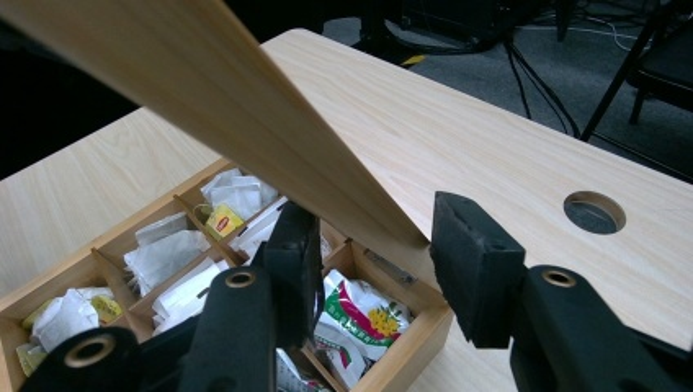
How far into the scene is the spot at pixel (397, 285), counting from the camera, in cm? 22.3 centimetres
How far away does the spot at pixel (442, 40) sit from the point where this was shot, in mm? 1729 millimetres
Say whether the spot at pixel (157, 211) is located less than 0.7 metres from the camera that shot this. yep
